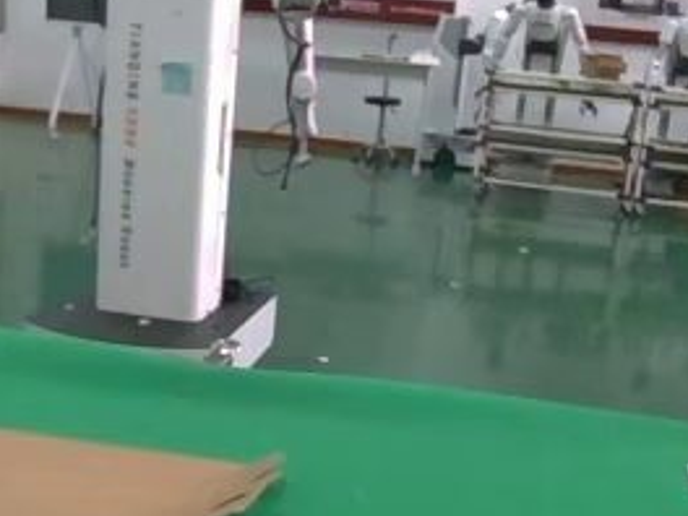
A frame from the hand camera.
How much more distant from the viewpoint is pixel (642,105) than pixel (345,238)?
Answer:
roughly 0.86 metres
If I'm looking through this camera, how far away is pixel (230,467)?
Answer:
roughly 0.63 metres
pixel (509,355) further from lens than pixel (478,50)
Answer:
nope
From the camera, how far is pixel (285,329)?
Answer:
roughly 3.50 metres
How far is pixel (345,238) located from pixel (285,329)?
Answer:
roughly 1.34 metres
Under 2 metres from the camera, pixel (418,345)?
Answer:
nope
